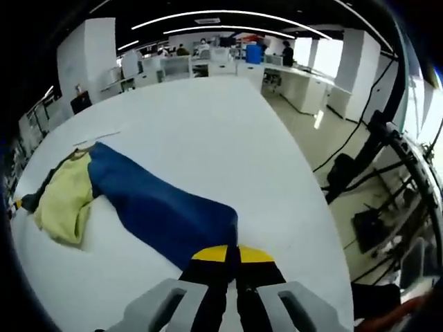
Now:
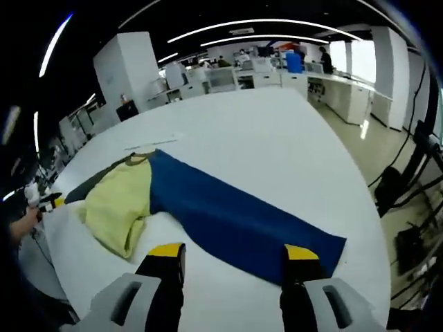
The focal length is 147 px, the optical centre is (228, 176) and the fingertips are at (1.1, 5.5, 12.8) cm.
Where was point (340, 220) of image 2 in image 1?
[286, 212]
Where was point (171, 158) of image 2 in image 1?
[110, 150]
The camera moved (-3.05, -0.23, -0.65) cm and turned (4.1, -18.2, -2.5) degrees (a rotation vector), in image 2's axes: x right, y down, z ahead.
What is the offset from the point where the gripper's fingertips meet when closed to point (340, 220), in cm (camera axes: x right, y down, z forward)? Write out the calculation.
Same point in image 1: (286, 212)
Lens distortion: too large to triangulate
Depth by eye ≈ 14.7 cm
Right of the camera ≈ 14.8 cm
Down from the camera ≈ 5.9 cm
From the fingertips = (right, down, depth) - fingertips = (14.8, 5.9, 14.7) - (1.1, 5.5, 12.8) = (13.7, 0.4, 1.9) cm
Between the fingers? no
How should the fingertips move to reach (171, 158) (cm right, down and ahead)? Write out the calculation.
Same point in image 1: (110, 150)
Lens distortion: too large to triangulate
Depth by eye ≈ 32.1 cm
Right of the camera ≈ -13.3 cm
Down from the camera ≈ -4.2 cm
From the fingertips = (right, down, depth) - fingertips = (-13.3, -4.2, 32.1) - (1.1, 5.5, 12.8) = (-14.4, -9.7, 19.3) cm
Between the fingers? no
